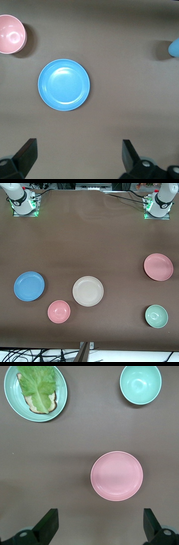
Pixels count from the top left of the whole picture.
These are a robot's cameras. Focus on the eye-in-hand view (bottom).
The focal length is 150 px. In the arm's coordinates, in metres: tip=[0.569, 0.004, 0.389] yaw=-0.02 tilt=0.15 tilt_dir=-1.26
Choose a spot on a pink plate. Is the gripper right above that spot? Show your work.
Pink plate: pixel (116, 476)
Where the gripper would land: (102, 450)
Offset right in the image ~ 0.052 m
Offset up in the image ~ -0.103 m
Image right, in the arm's axes = (cos(yaw), sin(yaw)) = (cos(-0.02), sin(-0.02)) = (1.000, -0.020)
Image up, in the arm's axes = (-sin(yaw), cos(yaw)) = (0.020, 1.000)
Move = offset right * image right + offset up * image up = 0.052 * (1.000, -0.020) + (-0.103) * (0.020, 1.000) = (0.050, -0.104) m
Goal = tip + move = (0.569, 0.004) + (0.050, -0.104) = (0.619, -0.100) m
Length of the move = sqrt(0.050**2 + (-0.104)**2) = 0.115 m
Lined up (within 0.02 m)? 0.115 >= 0.02, so no
